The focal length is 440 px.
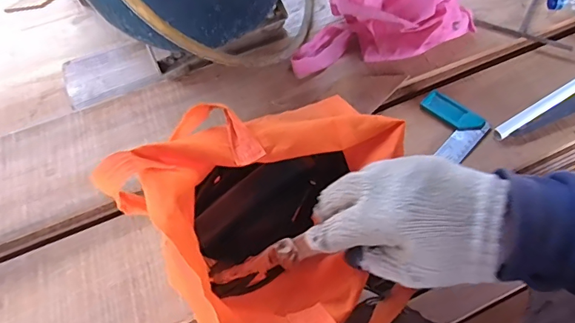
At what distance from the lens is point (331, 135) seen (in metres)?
0.44

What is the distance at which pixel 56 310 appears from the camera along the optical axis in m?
0.62

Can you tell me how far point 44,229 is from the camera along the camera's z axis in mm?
697

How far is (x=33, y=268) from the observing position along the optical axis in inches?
26.29

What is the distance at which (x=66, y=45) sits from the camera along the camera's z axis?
0.99 m

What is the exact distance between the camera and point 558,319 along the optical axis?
462 millimetres

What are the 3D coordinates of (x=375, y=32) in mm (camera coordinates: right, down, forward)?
(149, -214, 720)

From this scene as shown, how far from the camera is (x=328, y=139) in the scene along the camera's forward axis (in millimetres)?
438

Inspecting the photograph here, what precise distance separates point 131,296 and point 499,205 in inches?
19.31

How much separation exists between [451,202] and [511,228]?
0.04 meters

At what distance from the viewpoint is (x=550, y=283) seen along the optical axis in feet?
1.01

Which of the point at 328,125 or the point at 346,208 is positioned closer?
the point at 346,208

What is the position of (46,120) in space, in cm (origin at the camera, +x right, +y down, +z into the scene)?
(-37.7, -6.8, 80.9)

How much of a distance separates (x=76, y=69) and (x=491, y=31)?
73.3 cm

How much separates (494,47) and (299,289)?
1.787 ft

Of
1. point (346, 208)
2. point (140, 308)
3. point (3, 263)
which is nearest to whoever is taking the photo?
point (346, 208)

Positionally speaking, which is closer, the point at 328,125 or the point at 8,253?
the point at 328,125

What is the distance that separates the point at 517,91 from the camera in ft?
2.27

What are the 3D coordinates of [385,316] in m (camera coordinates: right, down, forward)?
(0.100, 0.154, 0.435)

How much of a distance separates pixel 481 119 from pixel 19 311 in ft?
2.21

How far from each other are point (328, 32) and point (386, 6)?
0.12m

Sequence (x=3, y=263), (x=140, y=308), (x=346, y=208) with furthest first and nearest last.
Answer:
(x=3, y=263)
(x=140, y=308)
(x=346, y=208)

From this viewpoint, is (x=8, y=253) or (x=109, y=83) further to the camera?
(x=109, y=83)
